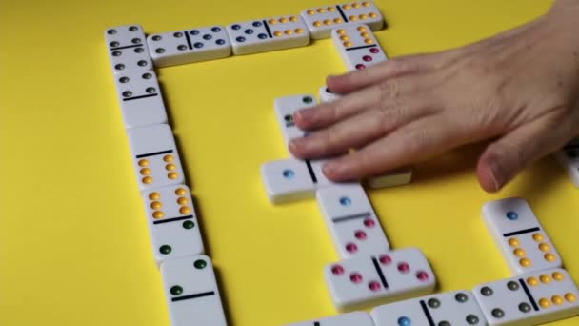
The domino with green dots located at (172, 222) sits 656 millimetres from the camera.
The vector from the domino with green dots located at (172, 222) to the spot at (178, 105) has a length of 106 millimetres.
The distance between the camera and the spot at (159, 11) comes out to 825 millimetres.
